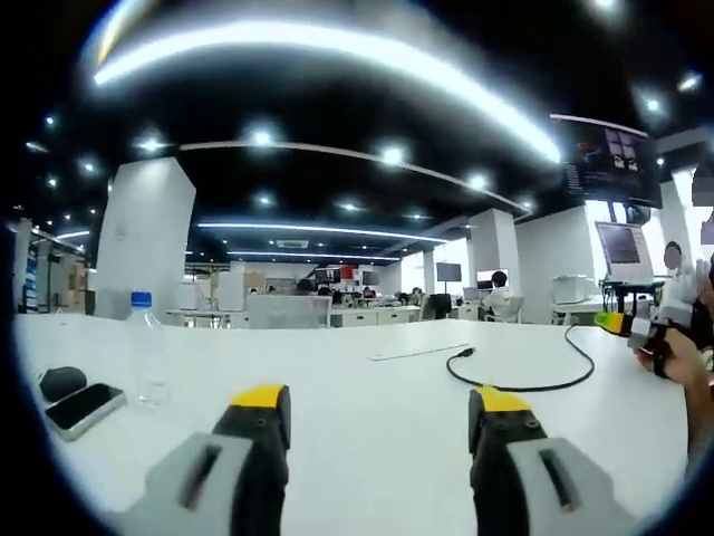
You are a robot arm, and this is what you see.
Query: More than 2 meters between the camera and the surface at 479,209?
Result: yes
Query: Is the surface at 397,191 in front of the surface at 399,331, as seen from the camera?
Result: no
Query: The surface at 328,210 farther than the surface at 508,326 by?
Result: roughly 3.86 meters
Query: The surface at 369,217 — depth?
Result: roughly 5.09 meters
Query: Tell me the distance between the surface at 399,331 and the surface at 261,254.
Result: roughly 5.39 meters
Query: Tell me the distance from the viewpoint to the surface at 261,254.
Result: roughly 5.42 meters
